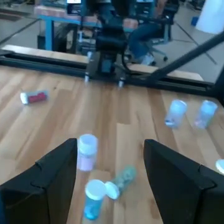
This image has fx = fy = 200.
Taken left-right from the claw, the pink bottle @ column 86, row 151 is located 1.0 in left.
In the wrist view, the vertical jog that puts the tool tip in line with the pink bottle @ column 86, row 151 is 4.5 in down.
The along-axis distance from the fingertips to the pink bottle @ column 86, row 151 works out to 7.4 in.
